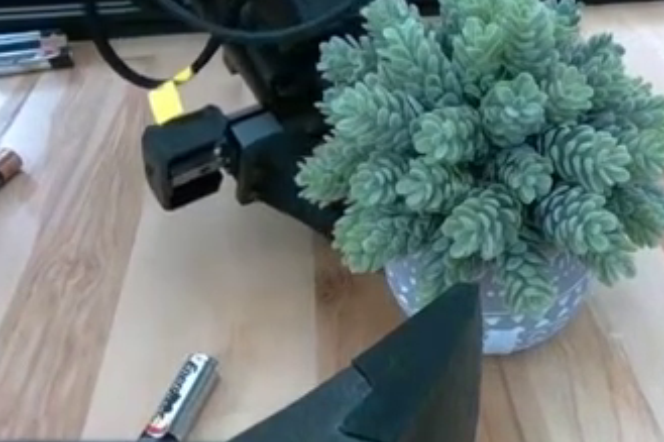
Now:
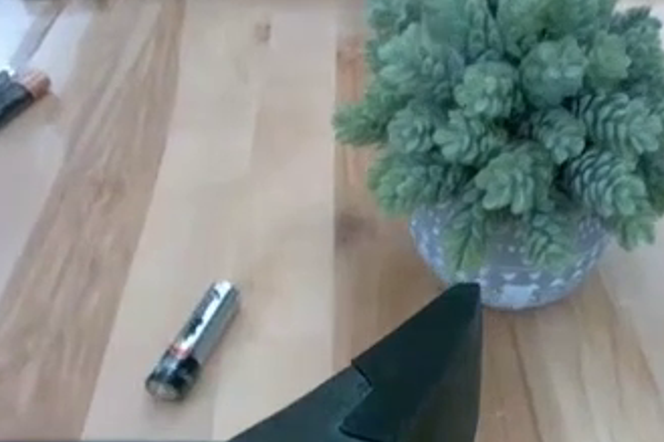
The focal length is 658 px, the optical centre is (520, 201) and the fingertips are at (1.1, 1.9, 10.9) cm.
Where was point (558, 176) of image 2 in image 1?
[528, 216]
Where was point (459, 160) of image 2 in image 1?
[424, 209]
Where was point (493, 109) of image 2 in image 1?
[454, 154]
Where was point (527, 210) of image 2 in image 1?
[499, 254]
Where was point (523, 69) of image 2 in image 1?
[483, 110]
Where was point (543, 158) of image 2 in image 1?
[511, 199]
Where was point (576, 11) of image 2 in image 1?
[531, 46]
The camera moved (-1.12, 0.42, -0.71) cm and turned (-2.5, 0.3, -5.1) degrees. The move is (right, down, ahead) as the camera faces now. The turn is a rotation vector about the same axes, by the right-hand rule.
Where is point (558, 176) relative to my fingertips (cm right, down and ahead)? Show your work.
Same point in image 1: (528, 216)
Lens distortion: small
With the camera's turn undone = (528, 216) rotated by (2.5, -0.3, 5.1) degrees = (524, 188)
Disparity in x = 524 − 558 = -34 px
Pixels from centre = 524 − 520 = 4 px
Depth = (focal length × move right − pixels from centre × move ahead) ÷ disparity = (658 × (-1.12) − 4 × (-0.71)) ÷ (-34) = (-736.96 − (-2.84)) ÷ (-34) = -734.12 ÷ (-34) = 21.6 cm
Right of the camera = (x − centre x) × depth ÷ focal length = (558 − 520) × 21.6 ÷ 658 = 1.2 cm
Down from the camera = (y − centre y) × depth ÷ focal length = (176 − 201) × 21.6 ÷ 658 = -0.8 cm
Offset = (right, down, depth) − fingertips = (1.2, -0.8, 21.6) − (1.1, 1.9, 10.9) = (0.1, -2.7, 10.7) cm
Between the fingers? no
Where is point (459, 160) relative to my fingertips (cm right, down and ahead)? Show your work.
Same point in image 1: (424, 209)
Lens distortion: small
With the camera's turn undone = (424, 209) rotated by (2.5, -0.3, 5.1) degrees = (421, 172)
Disparity in x = 421 − 459 = -38 px
Pixels from centre = 421 − 520 = -99 px
Depth = (focal length × move right − pixels from centre × move ahead) ÷ disparity = (658 × (-1.12) − (-99) × (-0.71)) ÷ (-38) = (-736.96 − 70.29) ÷ (-38) = -807.25 ÷ (-38) = 21.2 cm
Right of the camera = (x − centre x) × depth ÷ focal length = (459 − 520) × 21.2 ÷ 658 = -2.0 cm
Down from the camera = (y − centre y) × depth ÷ focal length = (160 − 201) × 21.2 ÷ 658 = -1.3 cm
Offset = (right, down, depth) − fingertips = (-2.0, -1.3, 21.2) − (1.1, 1.9, 10.9) = (-3.1, -3.2, 10.3) cm
Between the fingers? no
